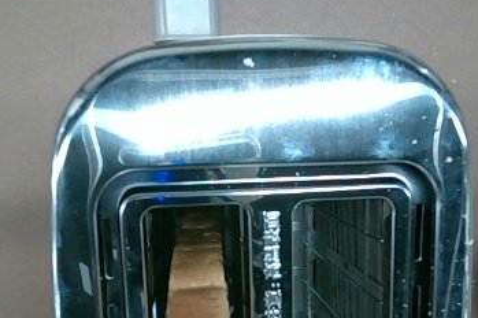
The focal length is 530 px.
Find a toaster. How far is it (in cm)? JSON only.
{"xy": [322, 147], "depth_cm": 17.9}
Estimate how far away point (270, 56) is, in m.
0.18
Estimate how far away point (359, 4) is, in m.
0.36
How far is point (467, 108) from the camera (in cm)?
37.7
